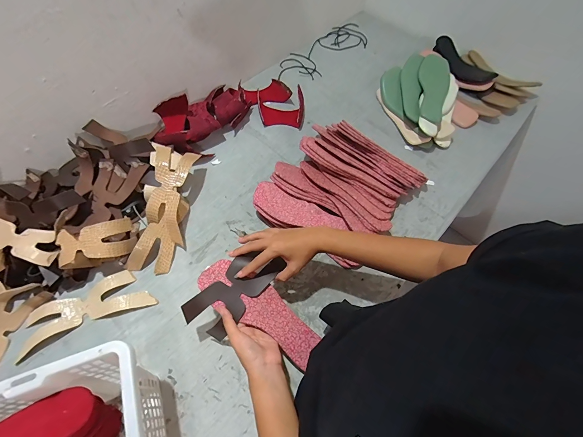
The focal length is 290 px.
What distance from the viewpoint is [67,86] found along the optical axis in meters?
0.529

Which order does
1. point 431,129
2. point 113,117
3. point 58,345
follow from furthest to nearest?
point 431,129 > point 113,117 > point 58,345

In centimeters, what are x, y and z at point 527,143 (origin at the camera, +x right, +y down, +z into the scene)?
(78.1, -24.7, 94.8)

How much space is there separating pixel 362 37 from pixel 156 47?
0.693 meters

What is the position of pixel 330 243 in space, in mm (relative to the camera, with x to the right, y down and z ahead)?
(62, 40, 459)

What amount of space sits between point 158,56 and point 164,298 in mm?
506

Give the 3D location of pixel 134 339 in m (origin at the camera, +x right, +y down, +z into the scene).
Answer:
(-0.276, 0.213, 0.504)

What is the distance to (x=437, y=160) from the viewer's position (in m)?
0.722

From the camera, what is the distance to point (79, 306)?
20.50 inches

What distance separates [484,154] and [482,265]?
23.02 inches

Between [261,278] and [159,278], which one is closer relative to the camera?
[261,278]

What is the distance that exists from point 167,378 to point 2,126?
0.518 metres

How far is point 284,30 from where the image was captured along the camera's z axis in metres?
0.889

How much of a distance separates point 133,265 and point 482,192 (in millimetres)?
1213

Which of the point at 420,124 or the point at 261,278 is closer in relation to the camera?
the point at 261,278

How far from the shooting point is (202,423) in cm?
44.8

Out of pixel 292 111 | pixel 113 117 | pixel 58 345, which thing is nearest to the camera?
pixel 58 345

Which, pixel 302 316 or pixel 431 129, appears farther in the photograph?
pixel 431 129

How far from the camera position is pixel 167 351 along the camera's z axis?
19.63 inches

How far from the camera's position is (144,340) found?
0.505 metres

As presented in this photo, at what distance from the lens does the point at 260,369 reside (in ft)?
1.286

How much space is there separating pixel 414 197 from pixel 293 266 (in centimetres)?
36.6

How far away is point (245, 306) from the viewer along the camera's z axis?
0.471 metres
